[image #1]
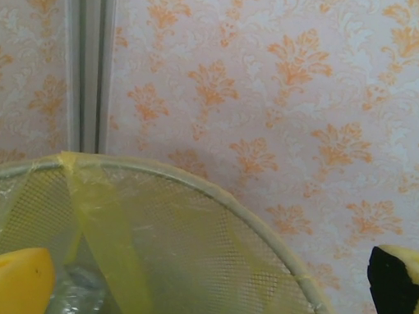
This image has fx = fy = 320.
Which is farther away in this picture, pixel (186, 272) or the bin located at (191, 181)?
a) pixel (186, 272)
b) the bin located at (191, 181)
a
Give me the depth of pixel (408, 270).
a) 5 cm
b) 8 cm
b
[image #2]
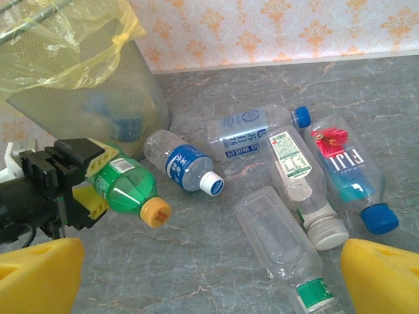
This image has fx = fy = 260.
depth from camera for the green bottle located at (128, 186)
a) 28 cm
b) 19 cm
a
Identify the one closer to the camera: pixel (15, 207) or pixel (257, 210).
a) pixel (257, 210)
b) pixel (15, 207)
b
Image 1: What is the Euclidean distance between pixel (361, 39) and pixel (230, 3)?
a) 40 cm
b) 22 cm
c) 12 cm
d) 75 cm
c
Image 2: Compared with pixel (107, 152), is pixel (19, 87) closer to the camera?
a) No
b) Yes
a
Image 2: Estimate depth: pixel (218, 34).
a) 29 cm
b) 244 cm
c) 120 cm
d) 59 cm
d
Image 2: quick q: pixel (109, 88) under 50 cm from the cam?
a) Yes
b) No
a
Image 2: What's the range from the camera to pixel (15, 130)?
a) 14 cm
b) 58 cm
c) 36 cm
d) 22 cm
b
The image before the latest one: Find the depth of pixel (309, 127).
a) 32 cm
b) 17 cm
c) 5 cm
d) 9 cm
a
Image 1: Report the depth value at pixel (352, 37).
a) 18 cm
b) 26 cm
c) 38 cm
b
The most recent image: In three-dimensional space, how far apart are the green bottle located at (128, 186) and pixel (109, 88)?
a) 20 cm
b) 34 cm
a
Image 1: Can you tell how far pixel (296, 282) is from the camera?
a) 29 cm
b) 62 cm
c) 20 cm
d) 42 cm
c
